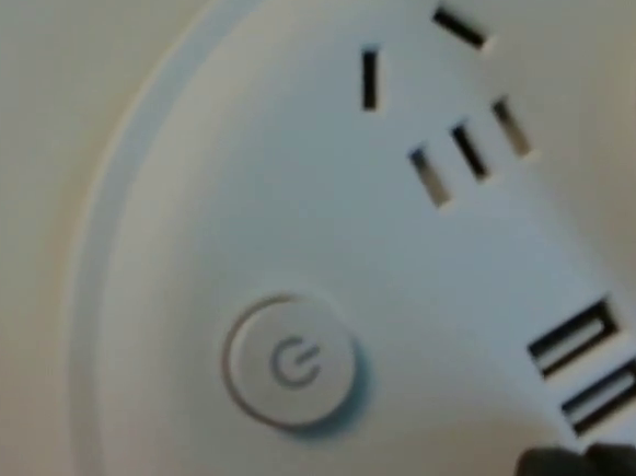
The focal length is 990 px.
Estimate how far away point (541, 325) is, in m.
0.12
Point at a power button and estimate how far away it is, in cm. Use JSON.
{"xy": [288, 356], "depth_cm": 11.3}
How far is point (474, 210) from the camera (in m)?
0.12
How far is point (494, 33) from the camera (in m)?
0.12
